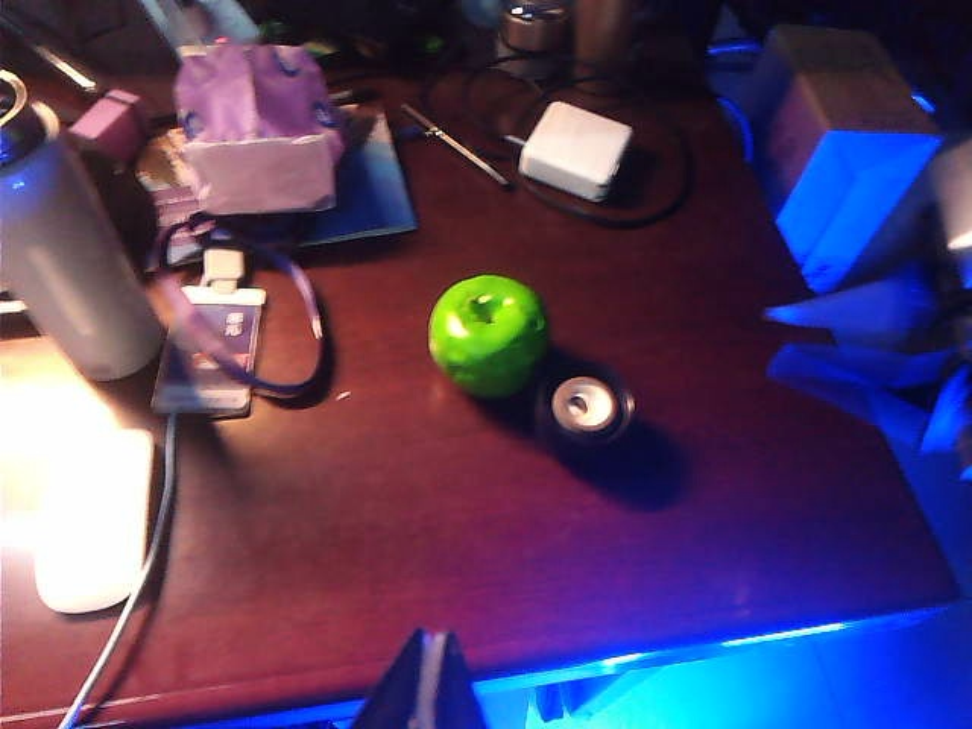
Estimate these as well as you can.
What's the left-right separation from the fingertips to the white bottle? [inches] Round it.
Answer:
Left by 9 inches
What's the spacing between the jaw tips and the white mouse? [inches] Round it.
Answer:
15 inches
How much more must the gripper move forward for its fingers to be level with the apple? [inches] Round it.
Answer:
13 inches
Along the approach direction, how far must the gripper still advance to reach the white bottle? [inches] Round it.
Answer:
12 inches
